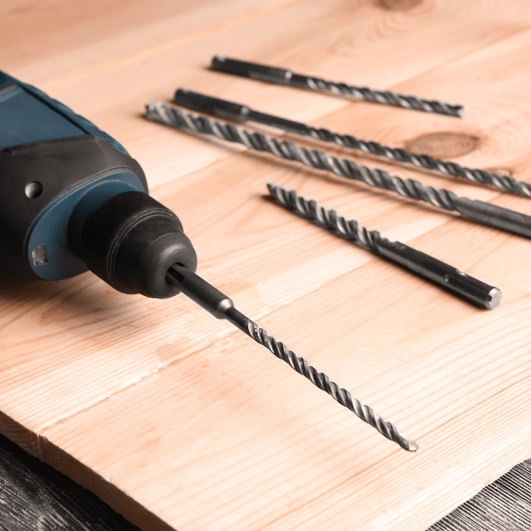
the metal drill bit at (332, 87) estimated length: 14.5 centimetres.
